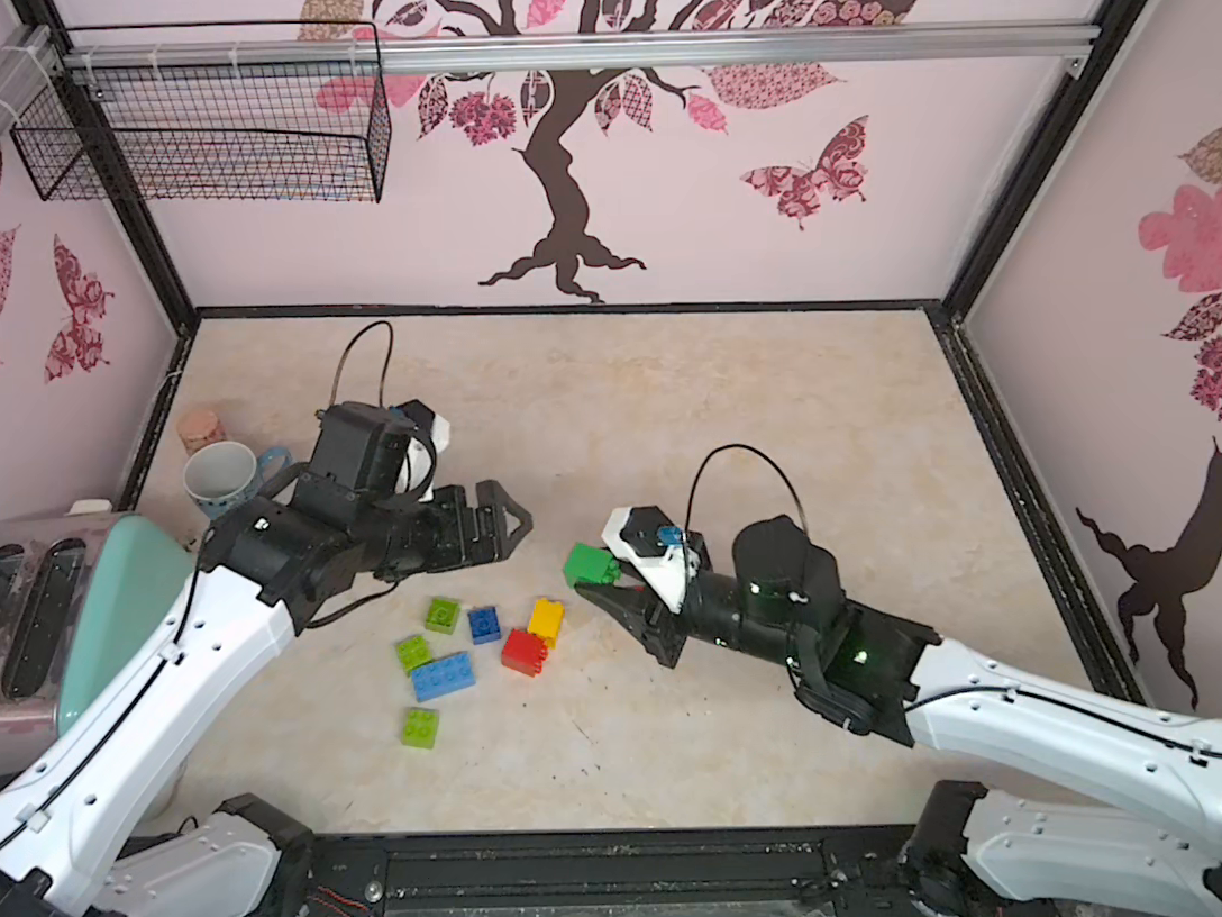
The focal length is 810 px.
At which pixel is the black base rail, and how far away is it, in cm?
(371, 887), 74.8 cm
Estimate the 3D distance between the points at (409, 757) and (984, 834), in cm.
52.0
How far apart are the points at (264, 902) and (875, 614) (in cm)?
52.3
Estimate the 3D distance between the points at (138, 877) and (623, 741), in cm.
47.9
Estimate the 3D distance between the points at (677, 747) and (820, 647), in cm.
32.2
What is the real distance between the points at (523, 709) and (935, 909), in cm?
41.1
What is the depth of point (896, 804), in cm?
80.8
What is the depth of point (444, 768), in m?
0.828
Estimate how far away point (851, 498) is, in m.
1.031
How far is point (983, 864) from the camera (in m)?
0.622
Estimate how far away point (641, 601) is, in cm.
66.3
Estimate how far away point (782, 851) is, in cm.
78.6
